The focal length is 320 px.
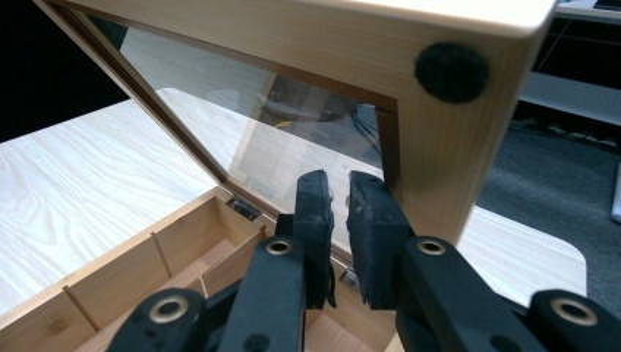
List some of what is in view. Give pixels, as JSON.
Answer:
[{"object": "glass pane", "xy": [242, 125]}, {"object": "felt bumper", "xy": [451, 71]}]

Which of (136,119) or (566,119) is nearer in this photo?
(136,119)

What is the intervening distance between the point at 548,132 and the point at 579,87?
1.369 feet

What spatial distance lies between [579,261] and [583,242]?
1.157 meters

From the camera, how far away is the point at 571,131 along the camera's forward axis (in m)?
1.850

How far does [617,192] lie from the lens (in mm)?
1409

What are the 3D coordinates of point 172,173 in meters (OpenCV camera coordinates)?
(-0.203, -0.003, 0.467)

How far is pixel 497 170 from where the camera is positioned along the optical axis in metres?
1.583

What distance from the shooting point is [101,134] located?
21.75 inches

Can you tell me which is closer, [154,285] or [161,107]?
[161,107]

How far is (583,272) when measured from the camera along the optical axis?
34.4cm

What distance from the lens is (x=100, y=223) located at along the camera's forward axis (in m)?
0.385

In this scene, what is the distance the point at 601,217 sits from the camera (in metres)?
1.328

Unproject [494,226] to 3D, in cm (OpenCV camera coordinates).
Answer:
(23.1, 6.4, 39.7)

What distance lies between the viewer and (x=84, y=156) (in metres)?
0.497

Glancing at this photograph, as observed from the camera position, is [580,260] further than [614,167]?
No

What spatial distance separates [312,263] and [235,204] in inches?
9.52

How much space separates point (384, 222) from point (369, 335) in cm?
23.0
